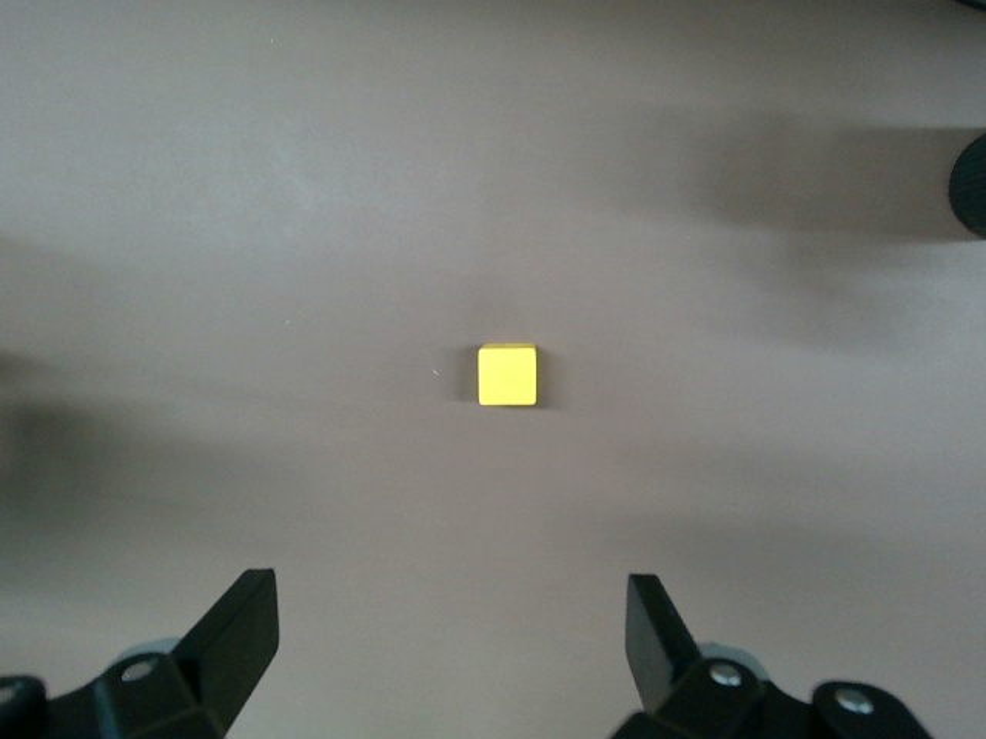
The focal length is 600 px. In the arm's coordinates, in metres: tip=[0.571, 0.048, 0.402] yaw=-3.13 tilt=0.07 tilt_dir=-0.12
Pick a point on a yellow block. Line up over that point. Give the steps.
Yellow block: pixel (509, 365)
Where the gripper would land: (508, 396)
Offset right in the picture ≈ 0.000 m
Offset up in the picture ≈ 0.027 m
Picture right, in the arm's axes = (cos(yaw), sin(yaw)) = (cos(-3.13), sin(-3.13)) = (-1.000, -0.012)
Picture up, in the arm's axes = (-sin(yaw), cos(yaw)) = (0.012, -1.000)
Move = offset right × picture right + offset up × picture up = 0.000 × (-1.000, -0.012) + 0.027 × (0.012, -1.000) = (0.000, -0.027) m
New position = tip + move = (0.571, 0.048) + (0.000, -0.027) = (0.571, 0.021) m
Distance to move = √(0.000² + (-0.027)²) = 0.027 m
Lined up before the move (within 0.02 m)? 0.027 ≥ 0.02, so no
